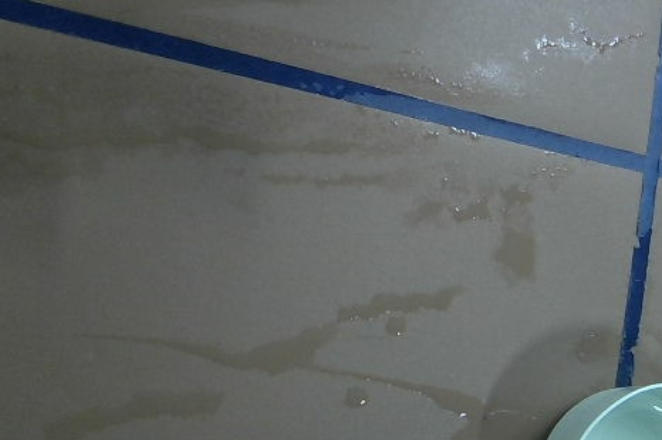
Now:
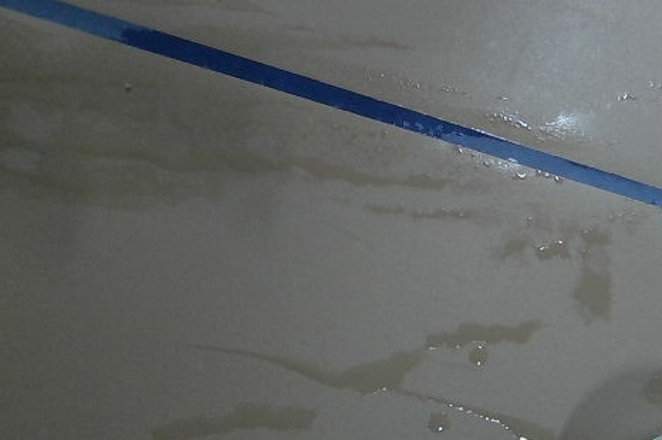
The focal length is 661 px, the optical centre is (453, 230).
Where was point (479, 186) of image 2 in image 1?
[387, 148]
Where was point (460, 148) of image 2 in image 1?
[365, 108]
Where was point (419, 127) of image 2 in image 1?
[318, 87]
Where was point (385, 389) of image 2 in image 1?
[296, 367]
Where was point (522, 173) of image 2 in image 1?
[434, 132]
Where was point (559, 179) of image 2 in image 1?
[475, 136]
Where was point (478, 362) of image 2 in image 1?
[396, 333]
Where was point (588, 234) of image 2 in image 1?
[509, 193]
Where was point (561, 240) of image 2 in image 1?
[480, 200]
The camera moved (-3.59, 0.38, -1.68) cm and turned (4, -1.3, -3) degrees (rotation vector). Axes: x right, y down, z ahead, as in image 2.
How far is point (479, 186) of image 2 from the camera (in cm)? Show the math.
In image 1: (387, 148)
Lens distortion: small
Without the rotation = (387, 148) rotated by (-4, 1.3, 3) degrees = (406, 192)
Disparity in x = 406 - 479 = -73 px
Pixels from centre = 406 - 453 = -47 px
Depth = (focal length × move right - pixels from centre × move ahead) / disparity = (661 × (-3.59) - (-47) × (-1.68)) / (-73) = (-2372.99 - 78.96) / (-73) = -2451.95 / (-73) = 33.6 cm
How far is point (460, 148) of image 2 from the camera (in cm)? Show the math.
In image 1: (365, 108)
Lens distortion: small
Without the rotation = (365, 108) rotated by (-4, 1.3, 3) degrees = (386, 151)
Disparity in x = 386 - 460 = -74 px
Pixels from centre = 386 - 453 = -67 px
Depth = (focal length × move right - pixels from centre × move ahead) / disparity = (661 × (-3.59) - (-67) × (-1.68)) / (-74) = (-2372.99 - 112.56) / (-74) = -2485.55 / (-74) = 33.6 cm
